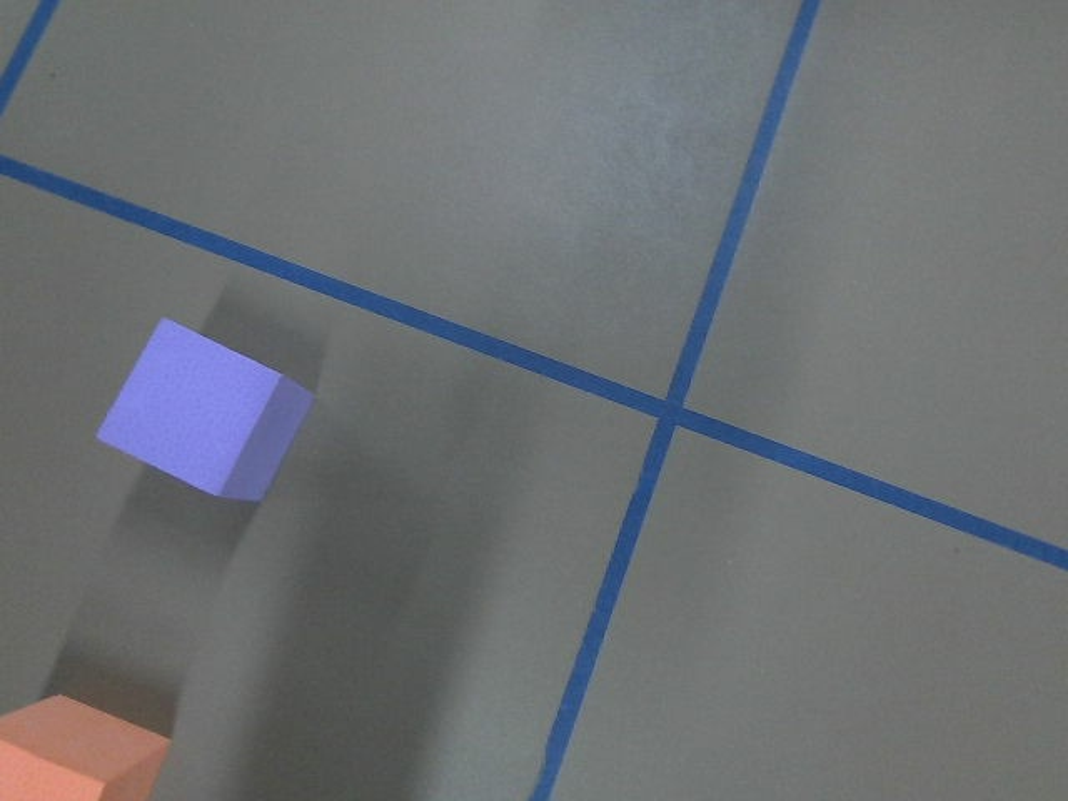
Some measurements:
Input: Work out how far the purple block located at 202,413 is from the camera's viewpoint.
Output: 34.0 centimeters.
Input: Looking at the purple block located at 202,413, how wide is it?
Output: 8.0 centimeters.
